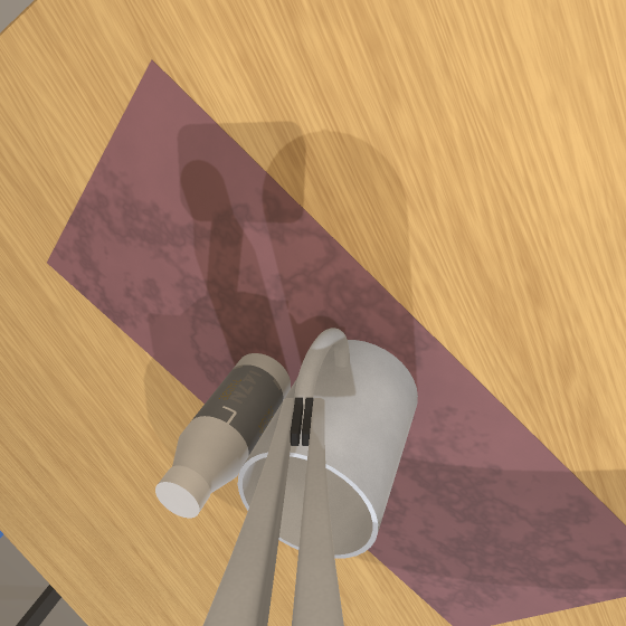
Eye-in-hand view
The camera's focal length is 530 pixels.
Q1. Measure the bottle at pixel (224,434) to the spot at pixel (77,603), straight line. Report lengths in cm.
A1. 65.3cm

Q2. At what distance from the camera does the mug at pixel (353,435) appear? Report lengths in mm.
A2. 293mm

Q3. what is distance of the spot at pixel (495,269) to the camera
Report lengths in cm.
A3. 30.2cm

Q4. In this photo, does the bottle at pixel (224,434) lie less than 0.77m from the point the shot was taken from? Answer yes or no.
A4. yes

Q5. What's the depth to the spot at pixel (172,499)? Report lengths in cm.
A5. 31.7cm

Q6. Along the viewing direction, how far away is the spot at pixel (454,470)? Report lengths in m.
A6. 0.391m

